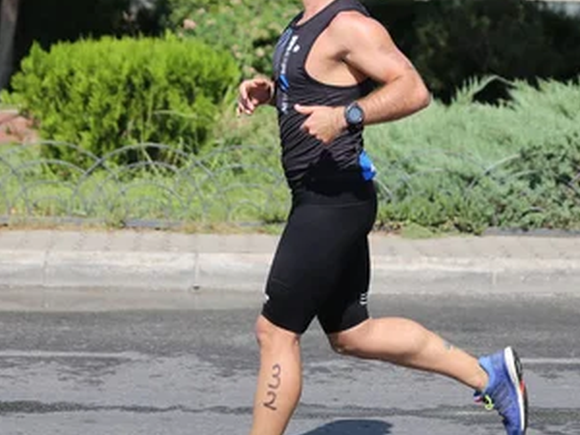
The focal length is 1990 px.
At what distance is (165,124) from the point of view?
47.3 ft

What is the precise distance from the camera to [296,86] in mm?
5881

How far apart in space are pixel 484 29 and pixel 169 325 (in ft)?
35.1

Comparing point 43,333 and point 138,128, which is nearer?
point 43,333

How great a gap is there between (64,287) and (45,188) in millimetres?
1592

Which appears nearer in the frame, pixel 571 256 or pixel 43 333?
pixel 43 333

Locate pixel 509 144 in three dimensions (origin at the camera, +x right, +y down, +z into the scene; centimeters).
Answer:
(136, -45, 1236)

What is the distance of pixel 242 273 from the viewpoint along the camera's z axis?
1074 cm

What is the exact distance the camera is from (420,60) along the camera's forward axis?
65.7ft

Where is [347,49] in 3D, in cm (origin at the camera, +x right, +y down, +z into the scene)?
(17, -49, 580)

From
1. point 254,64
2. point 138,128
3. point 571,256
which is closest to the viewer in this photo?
point 571,256

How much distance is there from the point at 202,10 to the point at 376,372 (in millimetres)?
12452

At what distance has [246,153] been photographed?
1351 cm

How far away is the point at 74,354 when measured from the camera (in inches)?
345

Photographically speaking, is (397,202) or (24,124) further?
(24,124)

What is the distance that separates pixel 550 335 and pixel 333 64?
4.03m

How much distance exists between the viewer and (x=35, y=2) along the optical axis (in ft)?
70.1

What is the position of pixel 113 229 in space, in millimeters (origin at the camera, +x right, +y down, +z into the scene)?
(-1058, 69, 11869)

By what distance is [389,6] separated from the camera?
20.8 metres

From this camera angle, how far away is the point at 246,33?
2002cm

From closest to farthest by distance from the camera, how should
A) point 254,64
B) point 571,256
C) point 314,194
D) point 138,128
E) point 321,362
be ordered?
point 314,194, point 321,362, point 571,256, point 138,128, point 254,64

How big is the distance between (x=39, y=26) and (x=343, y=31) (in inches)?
628

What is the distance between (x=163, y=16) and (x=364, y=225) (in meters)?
15.2
